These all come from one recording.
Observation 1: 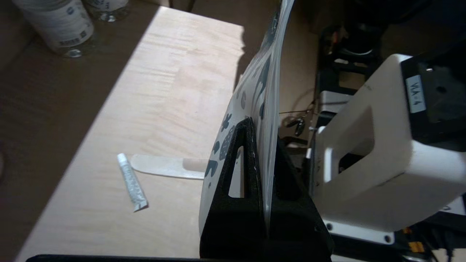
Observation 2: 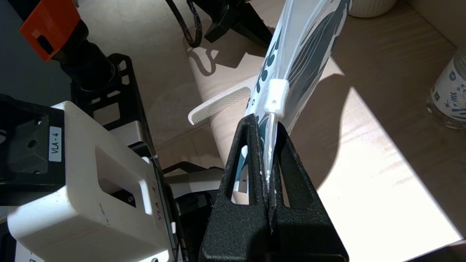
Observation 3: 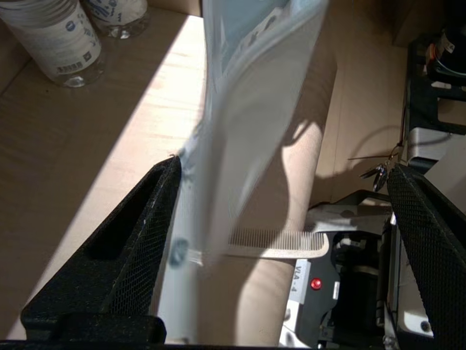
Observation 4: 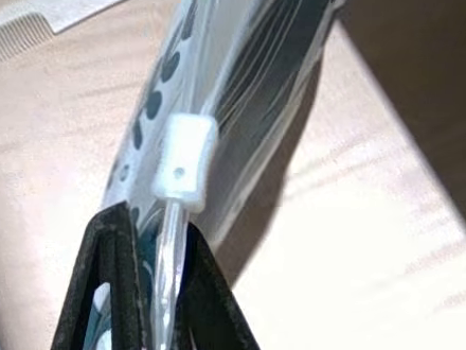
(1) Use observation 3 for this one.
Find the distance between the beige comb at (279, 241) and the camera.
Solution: I'd say 0.282m.
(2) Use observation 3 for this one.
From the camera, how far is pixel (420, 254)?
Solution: 0.091m, roughly.
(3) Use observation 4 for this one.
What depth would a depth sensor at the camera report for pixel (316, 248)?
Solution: Somewhere near 0.307m.
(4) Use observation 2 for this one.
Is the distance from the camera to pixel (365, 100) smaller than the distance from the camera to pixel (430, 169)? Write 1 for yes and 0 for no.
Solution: 0
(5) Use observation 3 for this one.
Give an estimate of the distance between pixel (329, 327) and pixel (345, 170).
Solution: Around 0.599m.
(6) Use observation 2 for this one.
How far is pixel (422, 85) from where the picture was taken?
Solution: That's 0.347m.
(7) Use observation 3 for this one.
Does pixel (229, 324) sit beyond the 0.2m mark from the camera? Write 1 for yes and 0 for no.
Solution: 1
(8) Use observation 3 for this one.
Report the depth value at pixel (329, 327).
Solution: Close to 0.757m.
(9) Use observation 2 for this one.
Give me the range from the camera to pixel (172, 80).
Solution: About 1.584m.
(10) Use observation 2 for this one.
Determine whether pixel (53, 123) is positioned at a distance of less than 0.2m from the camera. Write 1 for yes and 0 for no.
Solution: 0
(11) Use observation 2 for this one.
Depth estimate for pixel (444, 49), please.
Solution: Estimated at 0.365m.
